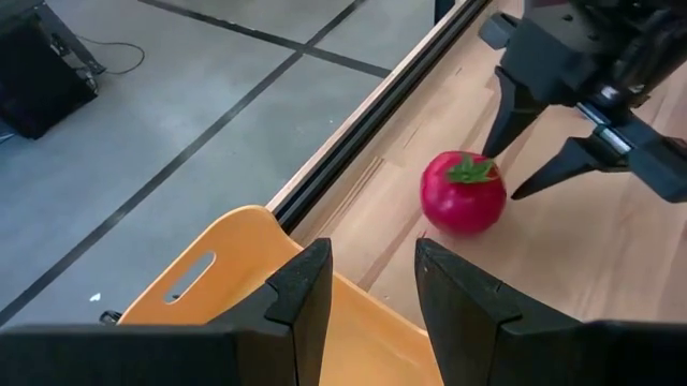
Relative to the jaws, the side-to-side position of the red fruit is 76 millimeters to the right.
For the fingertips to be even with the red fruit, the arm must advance 150 millimeters.
